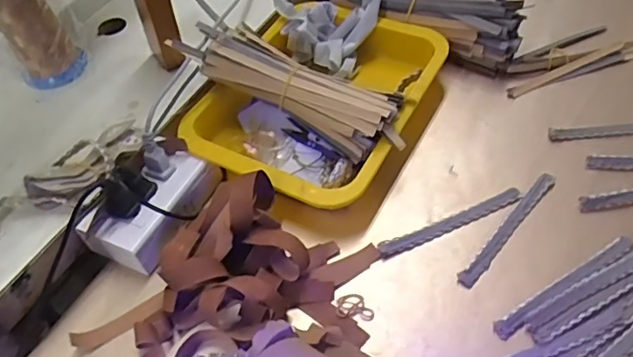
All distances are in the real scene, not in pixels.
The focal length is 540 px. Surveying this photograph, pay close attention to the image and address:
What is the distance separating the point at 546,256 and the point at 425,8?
0.29 metres

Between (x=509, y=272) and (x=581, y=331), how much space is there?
0.221 feet

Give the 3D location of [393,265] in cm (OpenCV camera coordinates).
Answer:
(6.5, 7.3, 45.6)

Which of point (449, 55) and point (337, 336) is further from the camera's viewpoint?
point (449, 55)

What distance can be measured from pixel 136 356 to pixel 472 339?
0.854 ft

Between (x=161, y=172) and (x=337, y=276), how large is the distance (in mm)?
184

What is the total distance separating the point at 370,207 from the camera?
496 mm

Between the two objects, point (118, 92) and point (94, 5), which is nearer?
point (118, 92)

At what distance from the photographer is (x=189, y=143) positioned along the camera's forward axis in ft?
1.66

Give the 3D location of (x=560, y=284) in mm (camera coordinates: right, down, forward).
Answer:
(193, 84, 428)

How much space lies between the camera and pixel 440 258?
1.494 feet

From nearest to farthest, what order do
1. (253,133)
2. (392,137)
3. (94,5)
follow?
(392,137) → (253,133) → (94,5)

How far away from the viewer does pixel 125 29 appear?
26.01 inches

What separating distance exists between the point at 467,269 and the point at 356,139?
145 mm

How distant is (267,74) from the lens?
513 millimetres

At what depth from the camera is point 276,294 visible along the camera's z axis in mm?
412

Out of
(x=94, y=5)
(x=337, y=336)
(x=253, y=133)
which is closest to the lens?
(x=337, y=336)

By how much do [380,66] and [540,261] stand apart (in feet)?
0.91

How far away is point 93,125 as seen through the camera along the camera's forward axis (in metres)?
0.55

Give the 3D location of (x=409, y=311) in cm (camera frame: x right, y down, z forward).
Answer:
(7.4, 10.5, 42.9)

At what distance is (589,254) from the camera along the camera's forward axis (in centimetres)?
44.6

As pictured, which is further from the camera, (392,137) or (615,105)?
(615,105)

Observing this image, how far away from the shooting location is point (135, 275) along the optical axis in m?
0.47
